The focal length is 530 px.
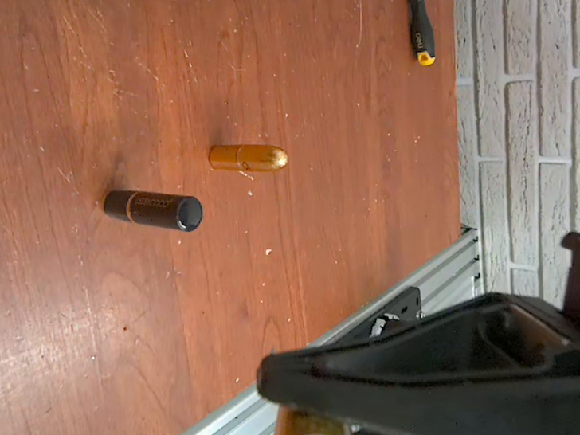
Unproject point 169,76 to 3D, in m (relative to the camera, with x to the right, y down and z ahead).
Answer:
(-0.088, -0.097, 0.394)

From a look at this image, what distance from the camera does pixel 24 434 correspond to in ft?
1.128

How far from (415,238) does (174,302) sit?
37.8 centimetres

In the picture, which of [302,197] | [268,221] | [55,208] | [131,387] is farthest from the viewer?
[302,197]

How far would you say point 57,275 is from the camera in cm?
34.8

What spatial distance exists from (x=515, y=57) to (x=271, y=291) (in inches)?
20.00

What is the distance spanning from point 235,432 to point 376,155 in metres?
0.311

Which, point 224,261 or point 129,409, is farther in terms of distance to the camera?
point 224,261

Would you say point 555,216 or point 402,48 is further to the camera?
point 555,216

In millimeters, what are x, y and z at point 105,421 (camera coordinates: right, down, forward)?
(-124, 129, 383)

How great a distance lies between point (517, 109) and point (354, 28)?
339 mm

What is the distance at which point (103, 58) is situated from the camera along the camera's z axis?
13.99 inches

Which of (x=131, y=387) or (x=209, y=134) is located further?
(x=209, y=134)

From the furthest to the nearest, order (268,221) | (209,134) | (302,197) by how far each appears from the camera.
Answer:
(302,197) > (268,221) > (209,134)

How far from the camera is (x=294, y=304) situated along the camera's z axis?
0.524 m

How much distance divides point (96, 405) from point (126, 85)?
0.203 m

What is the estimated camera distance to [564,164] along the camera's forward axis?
742mm

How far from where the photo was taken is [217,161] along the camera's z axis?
0.427 meters

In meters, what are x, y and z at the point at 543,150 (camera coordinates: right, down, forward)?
(0.371, -0.092, 0.756)

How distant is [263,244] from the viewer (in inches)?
19.04

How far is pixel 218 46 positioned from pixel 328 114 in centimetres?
15.2

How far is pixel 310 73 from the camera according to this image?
0.513m

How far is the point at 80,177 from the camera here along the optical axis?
35.2 cm
